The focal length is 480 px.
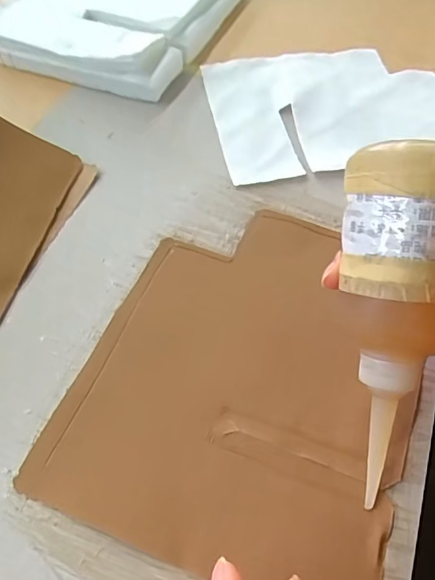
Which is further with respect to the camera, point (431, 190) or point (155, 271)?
point (155, 271)

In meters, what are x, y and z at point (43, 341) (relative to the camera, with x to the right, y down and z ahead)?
(-0.110, 0.033, 0.306)

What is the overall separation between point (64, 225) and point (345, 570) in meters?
0.289

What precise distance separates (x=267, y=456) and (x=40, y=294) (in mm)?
183

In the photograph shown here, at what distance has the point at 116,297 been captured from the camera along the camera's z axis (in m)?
0.327

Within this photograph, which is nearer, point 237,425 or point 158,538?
point 158,538

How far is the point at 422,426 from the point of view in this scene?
10.67 inches

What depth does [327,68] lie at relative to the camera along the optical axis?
0.469 meters

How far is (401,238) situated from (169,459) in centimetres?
16.6

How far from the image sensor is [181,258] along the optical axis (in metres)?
0.346

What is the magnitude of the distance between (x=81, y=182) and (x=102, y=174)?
1.8 centimetres

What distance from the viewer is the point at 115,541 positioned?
23.8 cm

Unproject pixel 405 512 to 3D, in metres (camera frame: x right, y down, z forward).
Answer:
(0.099, 0.118, 0.245)

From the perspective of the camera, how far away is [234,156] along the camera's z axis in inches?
16.20

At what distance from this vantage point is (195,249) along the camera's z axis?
1.152 feet

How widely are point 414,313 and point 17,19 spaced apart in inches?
18.82

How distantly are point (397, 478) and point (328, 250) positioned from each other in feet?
0.527

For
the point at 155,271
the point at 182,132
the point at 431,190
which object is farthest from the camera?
the point at 182,132

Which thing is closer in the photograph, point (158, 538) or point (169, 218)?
point (158, 538)

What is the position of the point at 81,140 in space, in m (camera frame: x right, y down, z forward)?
(-0.115, -0.126, 0.415)

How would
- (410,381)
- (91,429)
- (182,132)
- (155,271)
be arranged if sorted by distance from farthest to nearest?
(182,132) → (155,271) → (91,429) → (410,381)

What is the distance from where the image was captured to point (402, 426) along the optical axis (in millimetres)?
271

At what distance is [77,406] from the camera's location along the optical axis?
0.278 meters
